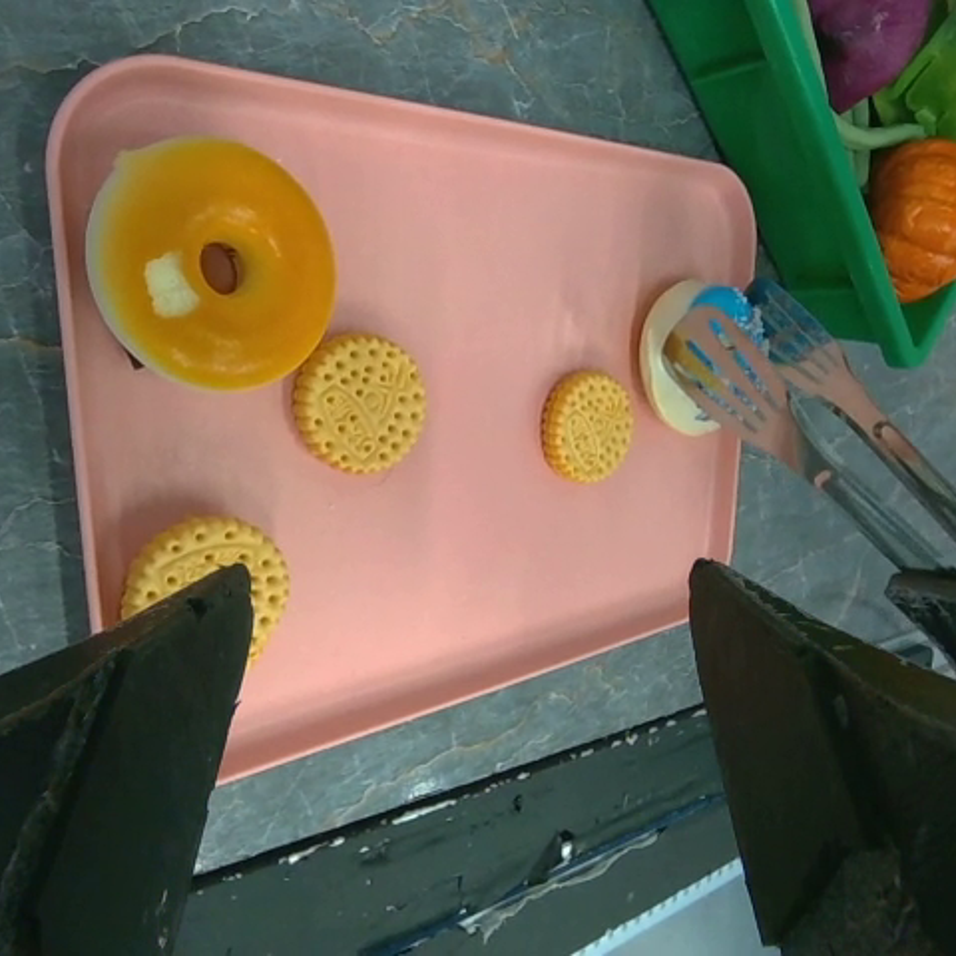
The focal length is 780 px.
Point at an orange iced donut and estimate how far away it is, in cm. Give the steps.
Pixel: (208, 239)
Edges: (210, 138), (210, 387)
Size in pixels = 387 - 138 = 249 px
Actual size ≈ 6.5 cm
Distance = focal length · actual size / size in pixels = 780 · 6.5 / 249 = 20.4 cm
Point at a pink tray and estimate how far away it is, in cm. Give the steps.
Pixel: (508, 249)
Edges: (391, 99), (446, 704)
Size in pixels = √((446 - 391)² + (704 - 99)²) = 607 px
Actual size ≈ 22.2 cm
Distance = focal length · actual size / size in pixels = 780 · 22.2 / 607 = 28.5 cm
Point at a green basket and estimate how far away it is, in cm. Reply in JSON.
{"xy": [741, 54], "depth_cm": 31.3}
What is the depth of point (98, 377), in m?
0.221
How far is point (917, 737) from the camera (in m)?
0.071
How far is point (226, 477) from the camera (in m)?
0.250
